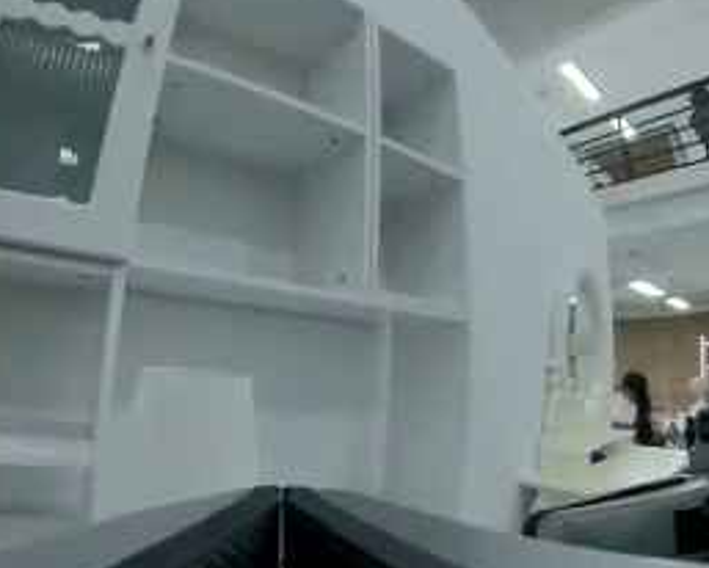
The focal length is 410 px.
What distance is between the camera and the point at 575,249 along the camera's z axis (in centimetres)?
191.8

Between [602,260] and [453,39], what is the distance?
145.0cm

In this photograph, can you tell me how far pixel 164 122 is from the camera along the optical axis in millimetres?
690

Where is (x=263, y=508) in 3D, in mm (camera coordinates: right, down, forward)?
(-21, 56, 93)

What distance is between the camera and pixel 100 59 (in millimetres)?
452

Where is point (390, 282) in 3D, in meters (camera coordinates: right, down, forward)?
(0.091, -0.004, 1.064)

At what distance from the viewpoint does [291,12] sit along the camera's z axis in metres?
0.801

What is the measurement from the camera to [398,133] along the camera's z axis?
3.619 ft

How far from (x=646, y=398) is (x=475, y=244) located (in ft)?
8.931

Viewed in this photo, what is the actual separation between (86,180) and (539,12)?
17.202 ft

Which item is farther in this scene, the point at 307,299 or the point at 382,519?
the point at 307,299

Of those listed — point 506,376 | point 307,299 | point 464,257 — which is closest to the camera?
point 307,299

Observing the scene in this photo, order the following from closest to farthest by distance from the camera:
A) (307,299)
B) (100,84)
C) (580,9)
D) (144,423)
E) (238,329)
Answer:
(144,423), (100,84), (307,299), (238,329), (580,9)

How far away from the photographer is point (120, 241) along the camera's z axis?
44.6cm

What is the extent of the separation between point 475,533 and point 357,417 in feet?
3.085

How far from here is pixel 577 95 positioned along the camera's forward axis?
513.4 centimetres

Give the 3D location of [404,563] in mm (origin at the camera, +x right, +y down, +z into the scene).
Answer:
(10, 49, 67)

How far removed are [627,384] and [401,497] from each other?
291.3 centimetres

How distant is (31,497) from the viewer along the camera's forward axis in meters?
0.521

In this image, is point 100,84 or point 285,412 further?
point 285,412

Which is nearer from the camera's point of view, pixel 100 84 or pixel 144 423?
pixel 144 423

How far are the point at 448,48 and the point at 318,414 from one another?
1.350 m

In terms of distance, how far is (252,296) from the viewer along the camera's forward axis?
678 mm
